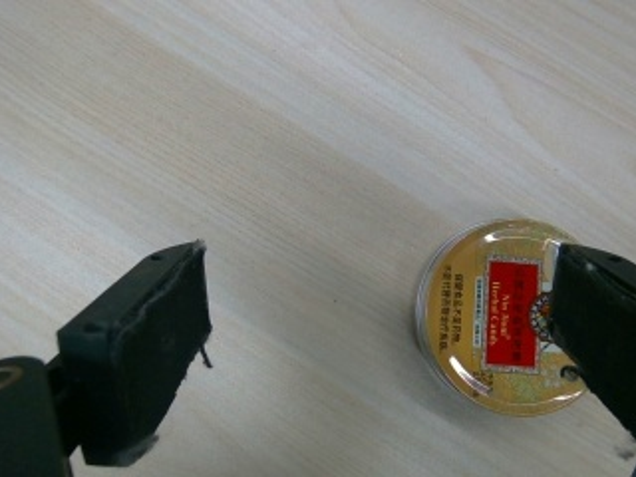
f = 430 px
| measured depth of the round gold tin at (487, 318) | 0.15 m |
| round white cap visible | no |
